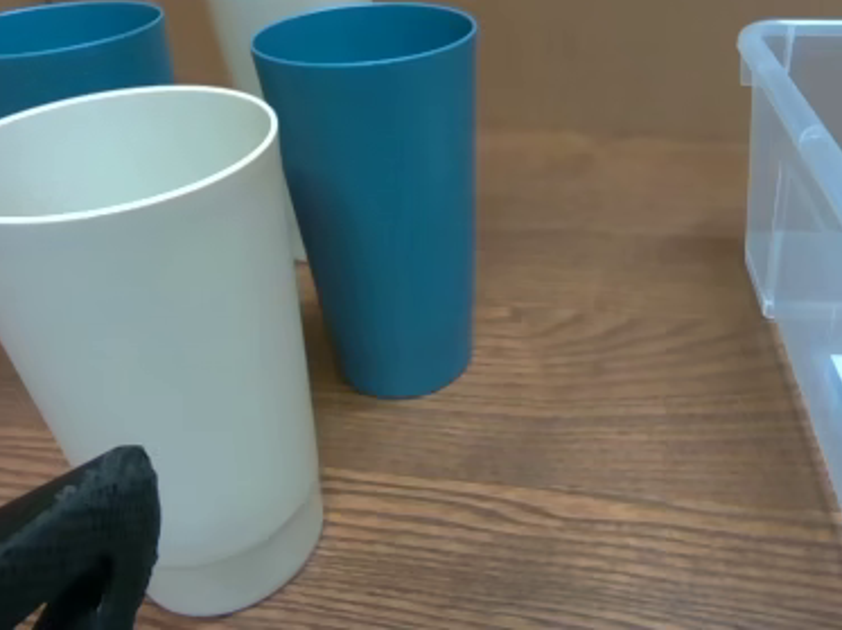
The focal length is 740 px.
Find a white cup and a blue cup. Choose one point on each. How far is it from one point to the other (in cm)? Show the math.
White cup: pixel (163, 159), depth ~ 24.4 cm
Blue cup: pixel (369, 64), depth ~ 25.5 cm
Offset in the image plane ~ 7.5 cm
Depth offset = 25.5 - 24.4 = 1.1 cm
Straight-line distance = sqrt(offset in the image plane**2 + depth offset**2) = sqrt(7.5**2 + 1.1**2) = 7.6 cm
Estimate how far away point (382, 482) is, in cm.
30.5
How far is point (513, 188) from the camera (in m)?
0.534
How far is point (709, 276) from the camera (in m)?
0.430
